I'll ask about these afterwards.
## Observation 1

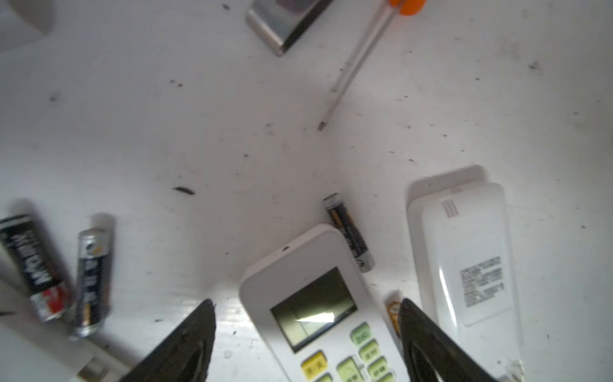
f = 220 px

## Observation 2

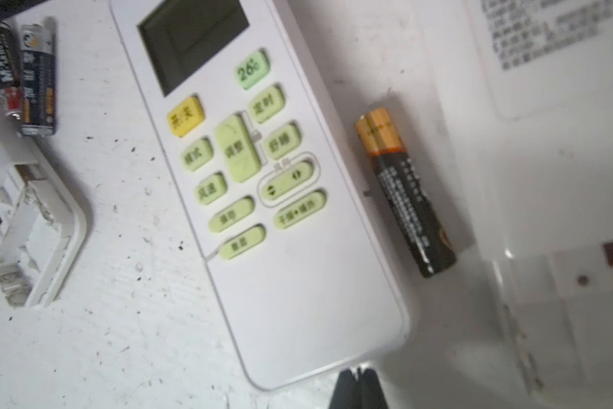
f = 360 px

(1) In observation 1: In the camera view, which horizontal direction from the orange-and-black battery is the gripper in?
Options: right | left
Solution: right
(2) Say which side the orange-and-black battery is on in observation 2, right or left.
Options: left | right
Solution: right
